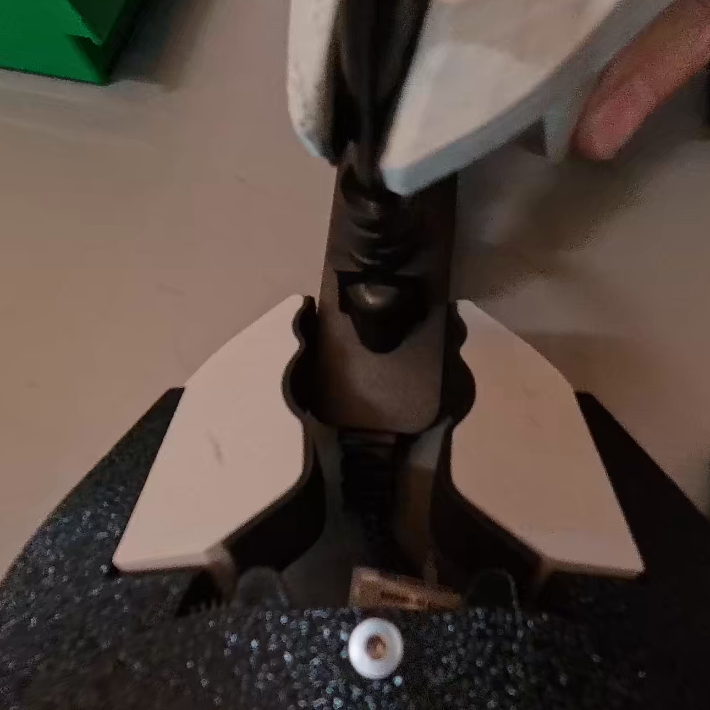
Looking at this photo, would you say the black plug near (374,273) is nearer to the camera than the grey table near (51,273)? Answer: yes
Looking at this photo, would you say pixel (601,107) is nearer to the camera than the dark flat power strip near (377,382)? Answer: yes
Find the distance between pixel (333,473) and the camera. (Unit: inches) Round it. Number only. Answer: 6
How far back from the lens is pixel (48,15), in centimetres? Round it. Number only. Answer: 15
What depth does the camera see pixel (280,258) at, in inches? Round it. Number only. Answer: 6
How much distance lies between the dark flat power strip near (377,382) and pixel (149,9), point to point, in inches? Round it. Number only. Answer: 8
